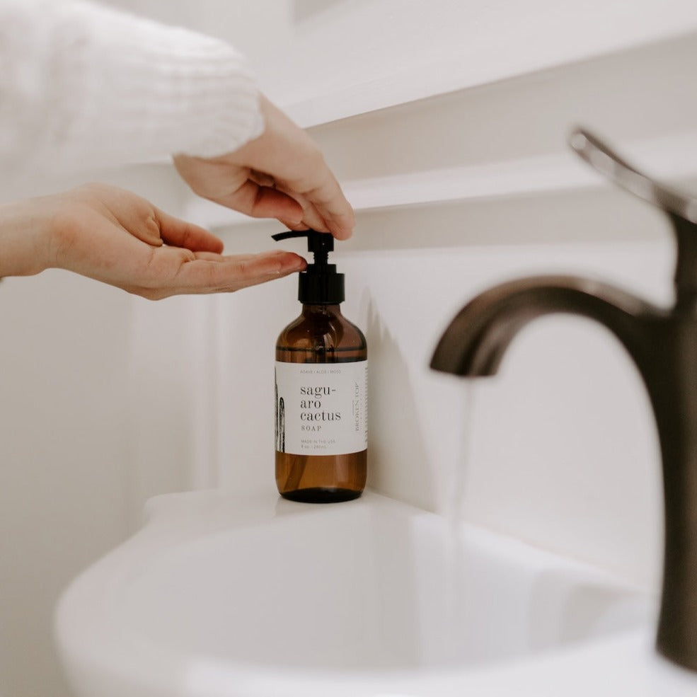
Quick one: how much further out is the amber glass body at (321, 348) than the faucet spout at (528, 303)?

194 millimetres

How far off is the spot at pixel (380, 474) from whoever took this picture?

797 millimetres

Does the camera see the spot at pixel (490, 124) at a greater distance than the spot at pixel (360, 6)?

no

What distance separates the amber glass soap bottle from the camera?

749 millimetres

What's the range from the camera to the black pump dispenser?

759 millimetres

i need the depth for the spot at pixel (465, 254)

718 millimetres

If I drew a straight line from the black pump dispenser at (318, 270) to the amber glass body at (321, 348), how long would it be?

51 millimetres

